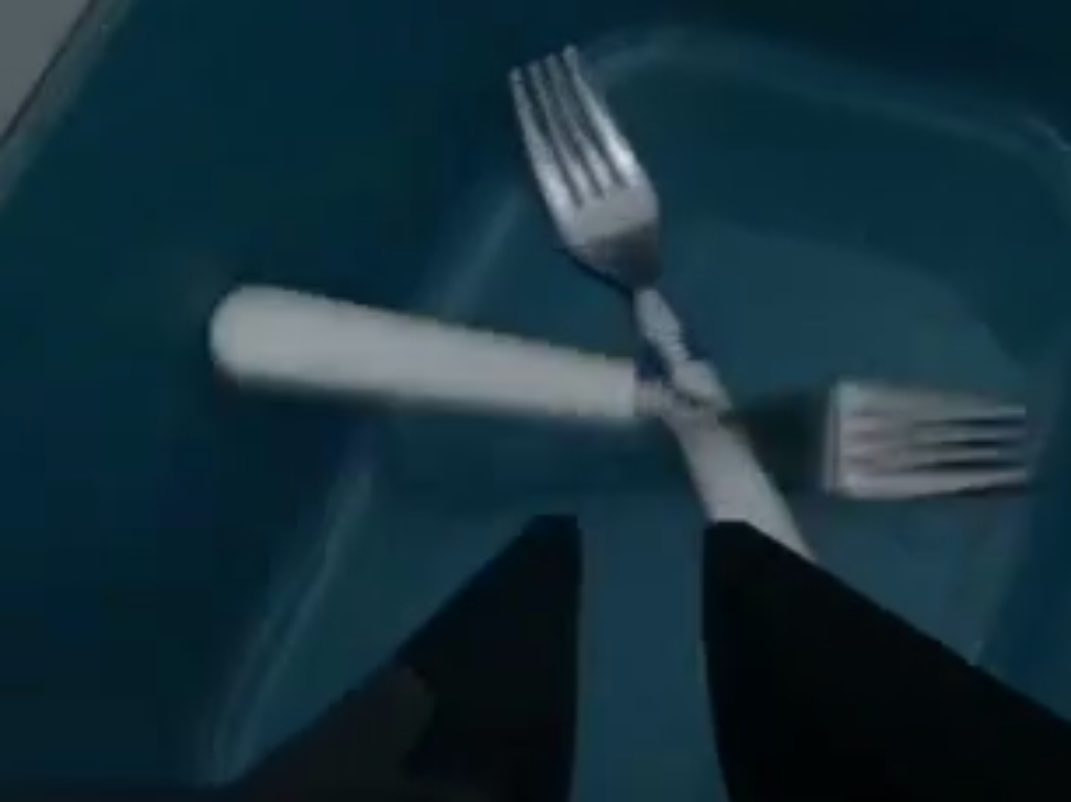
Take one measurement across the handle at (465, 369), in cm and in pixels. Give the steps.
Actual size ≈ 9.5 cm
Opposite edges: (210, 327), (642, 399)
Apparent size = √((642 - 210)² + (399 - 327)²) = 438 px
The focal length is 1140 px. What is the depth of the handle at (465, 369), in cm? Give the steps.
Distance from the camera = focal length · actual size / apparent size = 1140 · 9.5 / 438 = 24.7 cm
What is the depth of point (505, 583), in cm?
8.8
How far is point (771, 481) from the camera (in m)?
0.249
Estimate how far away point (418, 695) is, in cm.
6.9
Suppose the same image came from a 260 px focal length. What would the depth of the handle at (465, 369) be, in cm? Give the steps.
Distance from the camera = focal length · actual size / apparent size = 260 · 9.5 / 438 = 5.6 cm
